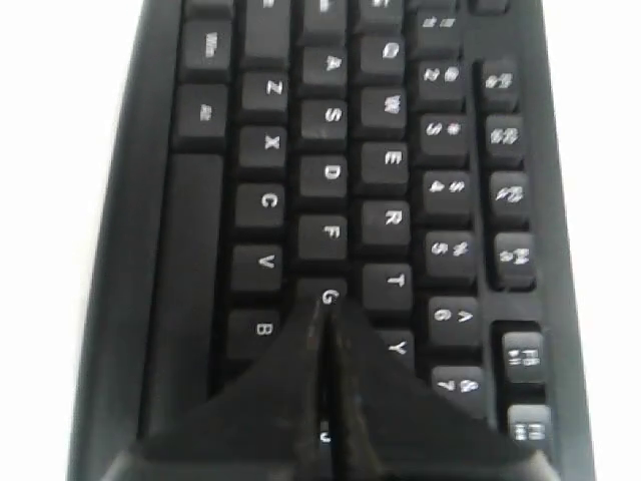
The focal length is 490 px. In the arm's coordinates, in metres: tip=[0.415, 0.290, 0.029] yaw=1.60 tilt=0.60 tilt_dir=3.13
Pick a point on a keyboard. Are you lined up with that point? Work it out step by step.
Keyboard: at (331, 150)
Spot straight below the gripper: (322, 355)
Gap right in the image ≈ 0.001 m
Gap up in the image ≈ 0.062 m
Image right, in the arm's axes = (cos(yaw), sin(yaw)) = (cos(1.60), sin(1.60)) = (-0.029, 1.000)
Image up, in the arm's axes = (-sin(yaw), cos(yaw)) = (-1.000, -0.029)
Move = gap right × image right + gap up × image up = 0.001 × (-0.029, 1.000) + 0.062 × (-1.000, -0.029) = (-0.062, -0.001) m
New position = tip + move = (0.415, 0.290) + (-0.062, -0.001) = (0.353, 0.289) m
Distance to move = √((-0.062)² + (-0.001)²) = 0.062 m
Lined up (within 0.02 m)? 0.062 ≥ 0.02, so no
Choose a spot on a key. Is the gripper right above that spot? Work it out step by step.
Key: at (201, 104)
Spot straight below the gripper: (322, 355)
Gap right in the image ≈ -0.040 m
Gap up in the image ≈ 0.075 m
Image right, in the arm's axes = (cos(yaw), sin(yaw)) = (cos(1.60), sin(1.60)) = (-0.029, 1.000)
Image up, in the arm's axes = (-sin(yaw), cos(yaw)) = (-1.000, -0.029)
Move = gap right × image right + gap up × image up = -0.040 × (-0.029, 1.000) + 0.075 × (-1.000, -0.029) = (-0.074, -0.042) m
New position = tip + move = (0.415, 0.290) + (-0.074, -0.042) = (0.341, 0.248) m
Distance to move = √((-0.074)² + (-0.042)²) = 0.085 m
Lined up (within 0.02 m)? 0.085 ≥ 0.02, so no
